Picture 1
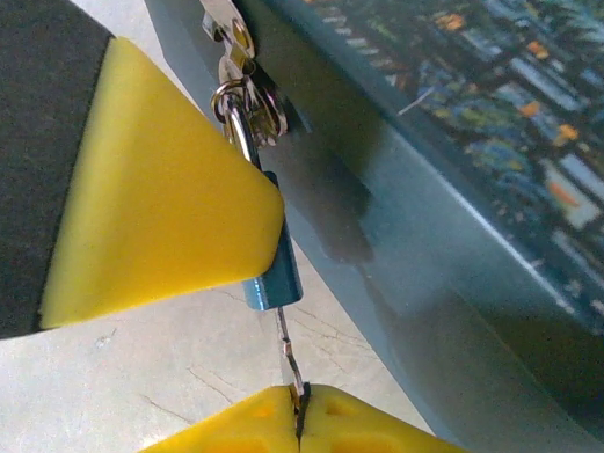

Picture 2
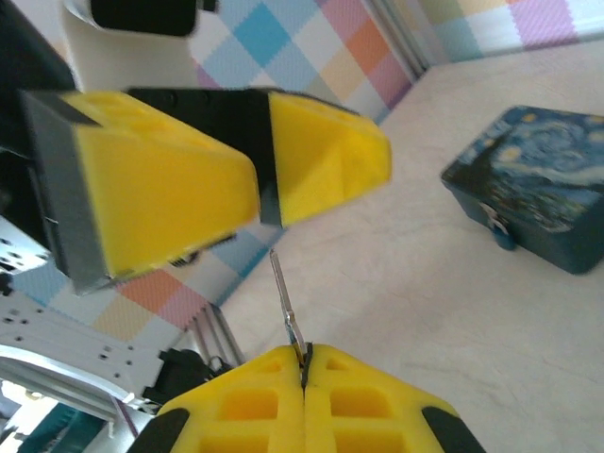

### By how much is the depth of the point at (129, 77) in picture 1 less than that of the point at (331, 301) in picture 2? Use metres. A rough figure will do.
0.51 metres

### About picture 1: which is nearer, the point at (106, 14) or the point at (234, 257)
the point at (234, 257)

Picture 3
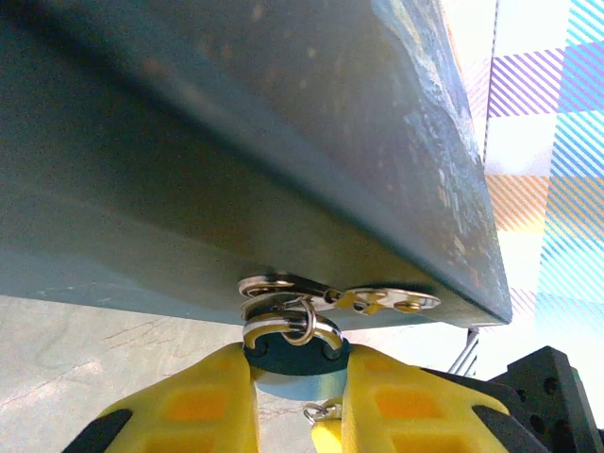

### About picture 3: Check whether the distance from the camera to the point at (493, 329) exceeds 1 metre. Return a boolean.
false

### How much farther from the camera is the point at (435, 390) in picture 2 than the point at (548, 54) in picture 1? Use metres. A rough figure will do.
0.32 metres

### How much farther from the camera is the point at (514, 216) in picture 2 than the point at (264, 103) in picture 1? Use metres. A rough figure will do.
0.27 metres

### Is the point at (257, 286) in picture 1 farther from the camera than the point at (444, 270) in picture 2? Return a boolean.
false

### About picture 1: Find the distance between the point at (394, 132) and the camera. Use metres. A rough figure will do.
0.05 metres

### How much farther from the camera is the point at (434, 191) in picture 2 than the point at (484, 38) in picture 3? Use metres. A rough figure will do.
0.11 metres

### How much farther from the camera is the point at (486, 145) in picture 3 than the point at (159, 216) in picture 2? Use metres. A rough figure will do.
0.50 metres

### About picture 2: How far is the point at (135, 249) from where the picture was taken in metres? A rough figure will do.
0.08 metres

